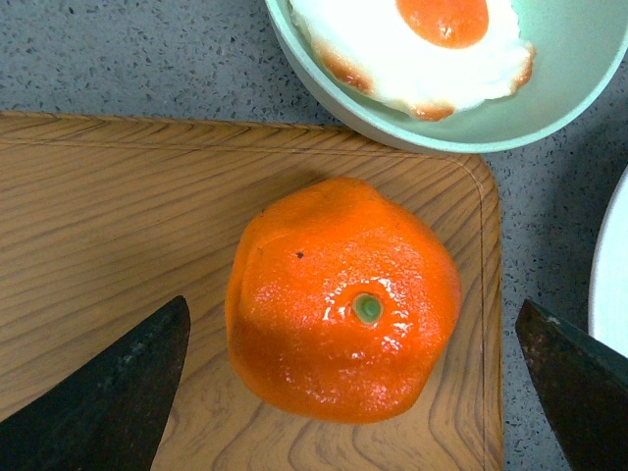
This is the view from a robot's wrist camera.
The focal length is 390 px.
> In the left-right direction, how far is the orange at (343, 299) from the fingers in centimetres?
0.3 cm to the left.
